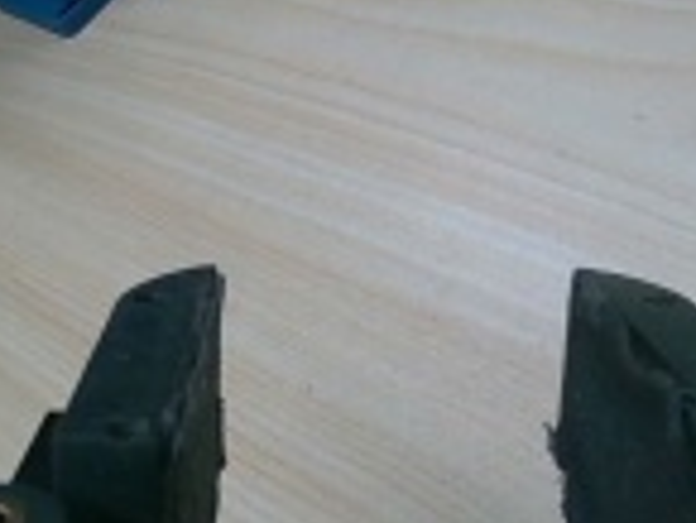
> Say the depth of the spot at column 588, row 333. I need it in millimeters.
93 millimeters
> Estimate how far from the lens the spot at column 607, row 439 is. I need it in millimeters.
89 millimeters
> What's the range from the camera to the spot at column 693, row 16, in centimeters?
21.5 centimeters
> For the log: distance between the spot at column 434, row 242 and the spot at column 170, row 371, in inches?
5.0 inches
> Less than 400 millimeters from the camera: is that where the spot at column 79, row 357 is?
yes
